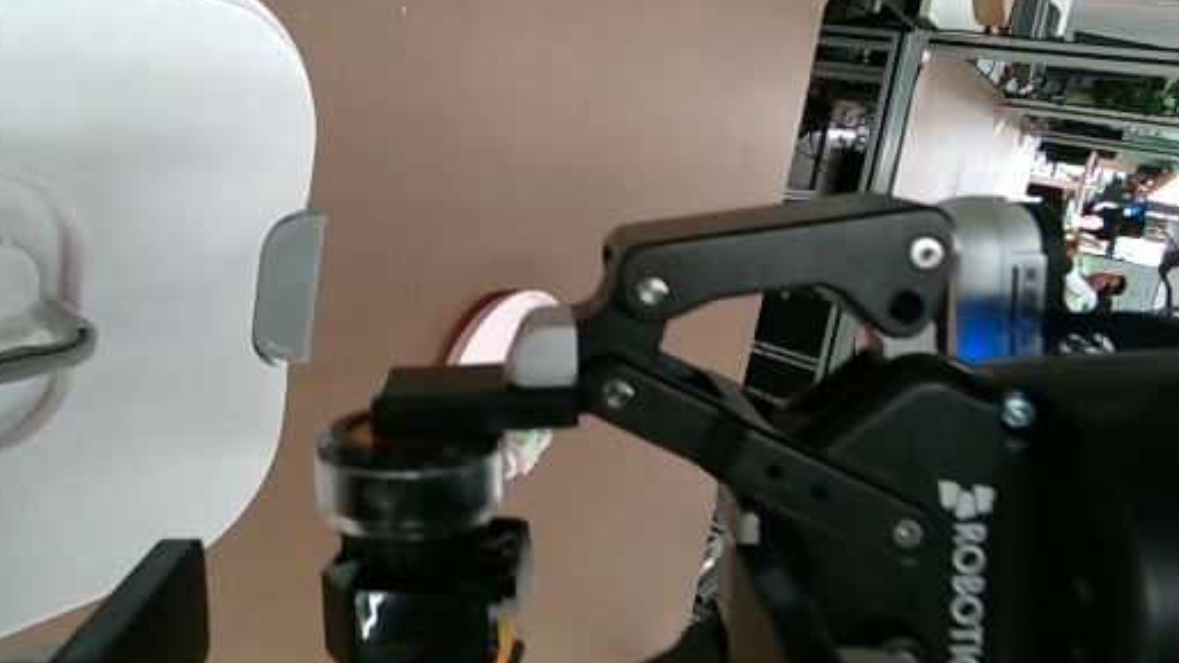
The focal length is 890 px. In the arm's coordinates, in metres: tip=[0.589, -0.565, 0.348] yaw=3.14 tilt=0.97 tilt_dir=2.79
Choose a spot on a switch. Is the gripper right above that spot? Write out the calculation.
Switch: at (425, 579)
Where the gripper would land: (448, 581)
Offset right in the image ≈ -0.001 m
Offset up in the image ≈ -0.001 m
Image right, in the arm's axes = (cos(yaw), sin(yaw)) = (cos(3.14), sin(3.14)) = (-1.000, 0.002)
Image up, in the arm's axes = (-sin(yaw), cos(yaw)) = (-0.002, -1.000)
Move = offset right × image right + offset up × image up = -0.001 × (-1.000, 0.002) + (-0.001) × (-0.002, -1.000) = (0.001, 0.001) m
Goal = tip + move = (0.589, -0.565) + (0.001, 0.001) = (0.590, -0.564) m
Distance to move = √(0.001² + 0.001²) = 0.001 m
Lined up (within 0.02 m)? 0.001 < 0.02, so yes
